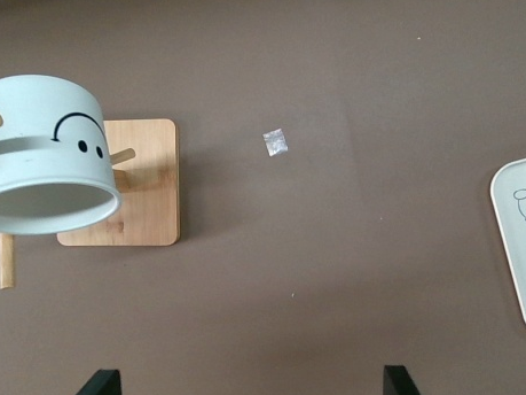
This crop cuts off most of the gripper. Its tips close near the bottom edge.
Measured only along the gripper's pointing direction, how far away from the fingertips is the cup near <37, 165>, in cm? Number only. 11.8
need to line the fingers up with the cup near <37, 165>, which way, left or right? left
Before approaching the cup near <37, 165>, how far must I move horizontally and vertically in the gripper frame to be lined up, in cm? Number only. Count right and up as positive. -14.3, 7.9
